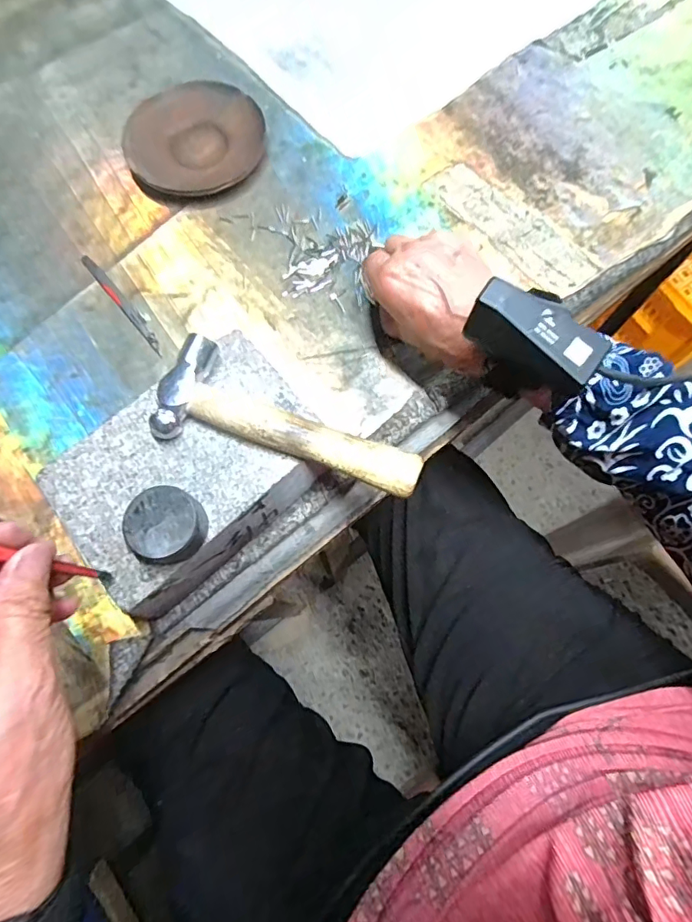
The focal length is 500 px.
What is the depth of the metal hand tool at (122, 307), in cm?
37.9
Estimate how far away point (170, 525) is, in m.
0.251
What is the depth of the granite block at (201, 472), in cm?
31.0
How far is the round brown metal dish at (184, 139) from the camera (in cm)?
41.6
